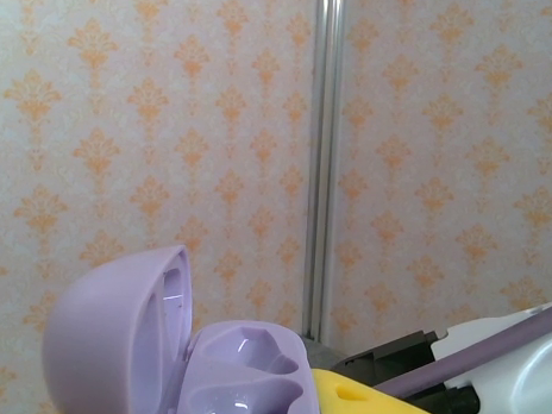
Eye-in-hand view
Prompt: In this picture, how far from the camera is the surface at (284, 221), in m? Just the number.
Response: 0.820

Prompt: How far does the surface at (114, 14) lie from the point of view of this shot, in m? Just the number.
Response: 0.537

Prompt: How much distance lies between the surface at (87, 51) and the surface at (114, 14), point to point, in m? Just the number.
Response: 0.057

Prompt: Between the surface at (88, 177) and the surface at (532, 314), what's closest to the camera?
Response: surface at (532, 314)

Prompt: whether the surface at (87, 51) is farther from the viewer than the surface at (152, 384)
Response: Yes

Prompt: Tell me the distance between the surface at (105, 120) and the surface at (152, 384). Answer in m. Just the number.
Response: 0.534

Prompt: How far back from the lens is the surface at (105, 120), in m? Just the number.
Response: 0.546

Prompt: What's the distance between the surface at (284, 221) and the surface at (88, 177), in m? Just the number.
Response: 0.372

